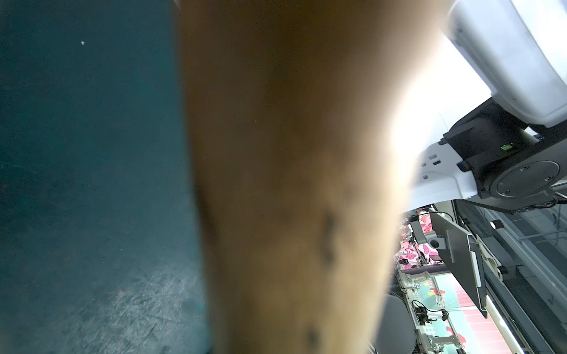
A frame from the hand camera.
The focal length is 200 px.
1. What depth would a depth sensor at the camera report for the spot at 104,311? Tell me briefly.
17.3 cm.
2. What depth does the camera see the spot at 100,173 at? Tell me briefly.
Estimated at 20.4 cm.
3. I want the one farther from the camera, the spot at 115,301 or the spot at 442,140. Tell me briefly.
The spot at 442,140 is farther.
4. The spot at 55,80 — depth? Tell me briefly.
19.7 cm or so.
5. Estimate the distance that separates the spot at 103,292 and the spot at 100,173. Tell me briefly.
approx 10.7 cm
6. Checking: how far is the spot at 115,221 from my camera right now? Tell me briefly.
Approximately 20.2 cm.
